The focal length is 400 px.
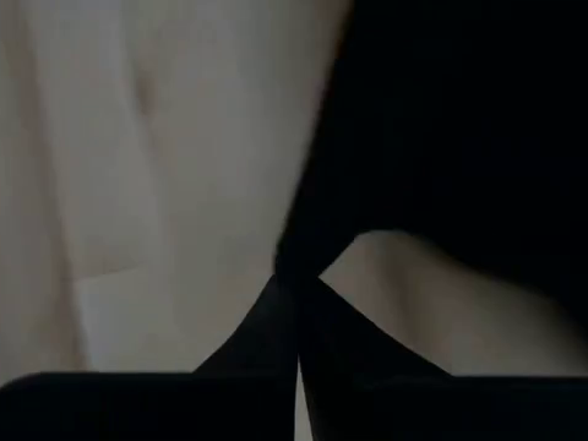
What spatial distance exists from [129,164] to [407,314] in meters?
0.133

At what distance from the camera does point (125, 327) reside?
16.4cm

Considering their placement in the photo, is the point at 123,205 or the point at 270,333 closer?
the point at 270,333

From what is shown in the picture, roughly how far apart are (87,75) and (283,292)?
0.145 metres

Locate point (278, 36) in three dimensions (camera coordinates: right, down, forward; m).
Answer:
(-0.007, -0.079, 0.170)

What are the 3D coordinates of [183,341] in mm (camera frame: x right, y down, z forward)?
(-47, 51, 164)

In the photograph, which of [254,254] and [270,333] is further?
[254,254]

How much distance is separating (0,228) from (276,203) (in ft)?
0.410

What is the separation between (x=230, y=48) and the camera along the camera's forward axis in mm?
170

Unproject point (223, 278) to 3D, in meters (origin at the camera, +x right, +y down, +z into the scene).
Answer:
(-0.030, 0.025, 0.165)

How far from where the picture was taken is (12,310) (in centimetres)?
16.5

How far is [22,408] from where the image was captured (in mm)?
33

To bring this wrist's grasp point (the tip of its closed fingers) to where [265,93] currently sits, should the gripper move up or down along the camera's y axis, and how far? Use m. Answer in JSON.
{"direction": "up", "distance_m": 0.073}

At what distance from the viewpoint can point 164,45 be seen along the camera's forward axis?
17.0 centimetres

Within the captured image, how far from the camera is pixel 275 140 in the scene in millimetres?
168

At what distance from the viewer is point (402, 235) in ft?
0.542

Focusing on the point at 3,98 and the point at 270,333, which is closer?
the point at 270,333

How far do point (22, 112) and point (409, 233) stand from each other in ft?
0.585

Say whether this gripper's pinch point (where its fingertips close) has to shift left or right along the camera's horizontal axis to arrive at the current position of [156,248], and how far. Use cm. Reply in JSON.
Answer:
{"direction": "left", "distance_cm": 6.0}

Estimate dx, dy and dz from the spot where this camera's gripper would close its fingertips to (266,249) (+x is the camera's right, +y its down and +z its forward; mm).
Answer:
(-12, -7, 56)

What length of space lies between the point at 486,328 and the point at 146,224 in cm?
14.6

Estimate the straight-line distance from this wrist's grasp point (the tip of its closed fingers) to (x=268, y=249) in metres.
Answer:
0.058

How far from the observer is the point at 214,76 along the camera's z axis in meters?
0.169

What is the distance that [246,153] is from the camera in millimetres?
168
